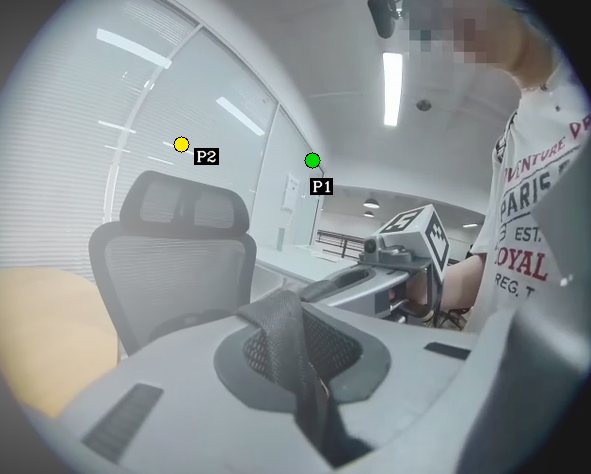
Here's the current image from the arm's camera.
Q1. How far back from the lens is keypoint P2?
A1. Keypoint P2 sits about 1.9 feet away.

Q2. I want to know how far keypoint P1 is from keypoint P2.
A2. I get 6.5 feet.

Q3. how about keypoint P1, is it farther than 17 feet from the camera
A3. No.

